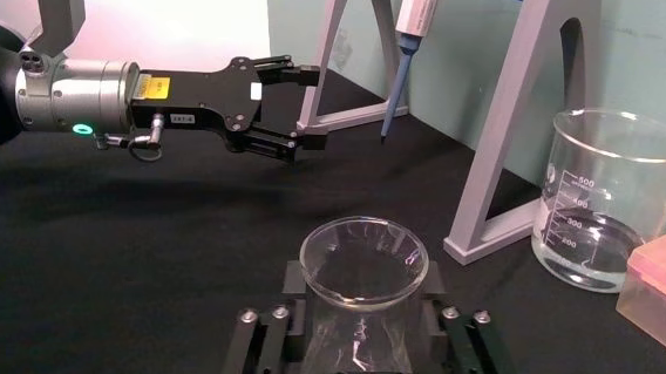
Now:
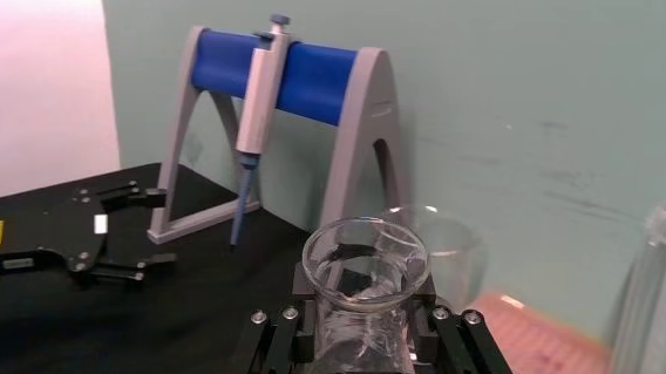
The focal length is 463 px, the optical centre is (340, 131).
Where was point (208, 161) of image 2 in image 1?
[356, 64]
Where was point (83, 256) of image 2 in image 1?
[240, 118]
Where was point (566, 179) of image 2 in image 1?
out of view
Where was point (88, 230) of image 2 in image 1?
[245, 95]
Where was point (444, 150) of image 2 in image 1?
[655, 44]
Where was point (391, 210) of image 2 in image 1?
[572, 112]
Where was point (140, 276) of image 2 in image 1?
[292, 144]
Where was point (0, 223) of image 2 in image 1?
[168, 80]
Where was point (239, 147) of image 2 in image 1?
[399, 28]
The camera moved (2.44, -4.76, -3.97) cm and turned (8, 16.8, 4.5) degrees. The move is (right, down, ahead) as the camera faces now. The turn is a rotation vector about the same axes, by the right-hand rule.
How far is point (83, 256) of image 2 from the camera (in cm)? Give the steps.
Same point in image 1: (240, 118)
Lens distortion: small
With the camera's turn undone = (240, 118) rotated by (-8, -16.8, -4.5) degrees = (84, 200)
Shift in y = 200 − 256 = -56 px
Pixels from centre = 200 − 131 = 69 px
Depth = (focal length × move down − pixels from centre × move ahead) ÷ shift = (463 × (-4.76) − 69 × (-3.97)) ÷ (-56) = (-2203.88 − (-273.93)) ÷ (-56) = -1929.95 ÷ (-56) = 34.5 cm
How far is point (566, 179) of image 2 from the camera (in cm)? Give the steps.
Same point in image 1: out of view, so can't triangulate
Depth ≈ 38.4 cm
